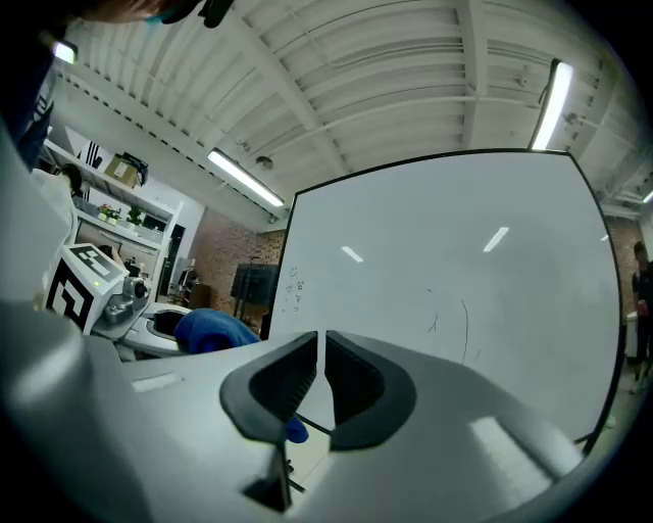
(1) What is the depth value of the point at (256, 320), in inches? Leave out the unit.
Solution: 95.5
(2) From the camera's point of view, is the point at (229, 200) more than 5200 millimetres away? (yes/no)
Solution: no
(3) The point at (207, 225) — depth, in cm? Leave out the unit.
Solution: 511.5
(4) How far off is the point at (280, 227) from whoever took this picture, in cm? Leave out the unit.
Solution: 294.9
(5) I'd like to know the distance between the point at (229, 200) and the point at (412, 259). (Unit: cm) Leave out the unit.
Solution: 308.1
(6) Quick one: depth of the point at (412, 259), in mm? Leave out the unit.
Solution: 360
